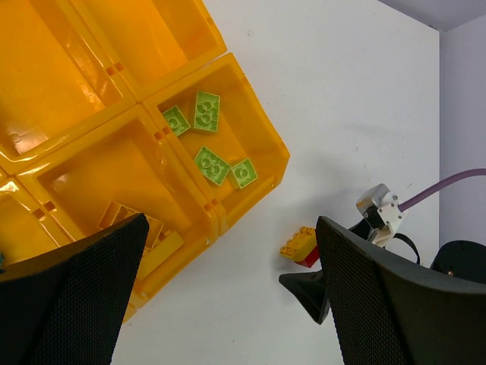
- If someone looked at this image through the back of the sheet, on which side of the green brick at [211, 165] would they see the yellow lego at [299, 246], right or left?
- Left.
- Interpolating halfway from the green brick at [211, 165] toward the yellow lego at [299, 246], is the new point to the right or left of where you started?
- Right.
